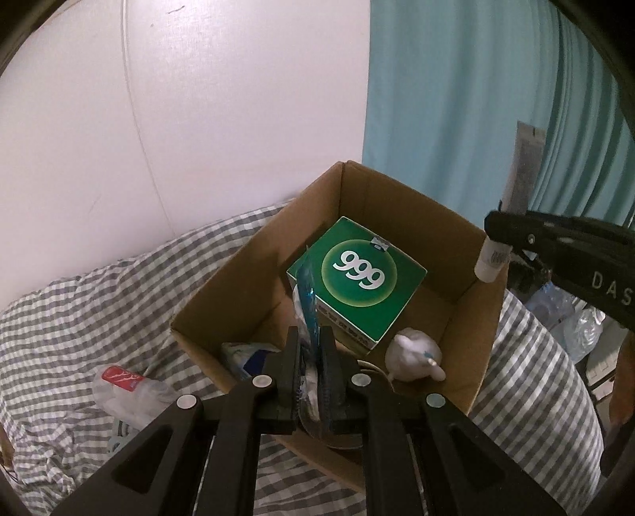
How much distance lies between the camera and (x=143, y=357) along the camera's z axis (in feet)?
0.74

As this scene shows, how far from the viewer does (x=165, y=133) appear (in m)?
0.22

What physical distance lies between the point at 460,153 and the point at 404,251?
0.61 meters

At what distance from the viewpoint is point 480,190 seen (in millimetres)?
713

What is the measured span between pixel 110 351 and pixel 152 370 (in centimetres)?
7.6

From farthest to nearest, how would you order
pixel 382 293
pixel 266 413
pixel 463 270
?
pixel 463 270 → pixel 382 293 → pixel 266 413

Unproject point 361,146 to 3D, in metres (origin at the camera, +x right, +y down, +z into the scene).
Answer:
(0.087, -0.209, 0.367)

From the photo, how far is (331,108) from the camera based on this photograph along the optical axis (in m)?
0.30

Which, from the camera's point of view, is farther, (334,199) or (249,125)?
(249,125)

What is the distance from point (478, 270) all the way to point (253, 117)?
0.30m

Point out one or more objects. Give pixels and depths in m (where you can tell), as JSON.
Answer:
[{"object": "red label", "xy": [122, 377], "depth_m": 0.174}, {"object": "tube", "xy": [512, 206]}, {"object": "open cardboard box", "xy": [401, 205], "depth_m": 0.215}]

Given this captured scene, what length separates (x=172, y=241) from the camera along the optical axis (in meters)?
0.28

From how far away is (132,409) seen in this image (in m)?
0.16

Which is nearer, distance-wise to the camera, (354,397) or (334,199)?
(354,397)

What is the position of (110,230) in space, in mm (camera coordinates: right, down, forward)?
(-278, -55, 254)

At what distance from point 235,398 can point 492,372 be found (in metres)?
0.26

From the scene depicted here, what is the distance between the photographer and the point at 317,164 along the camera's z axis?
35.6 cm

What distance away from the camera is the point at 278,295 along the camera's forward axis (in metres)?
0.23
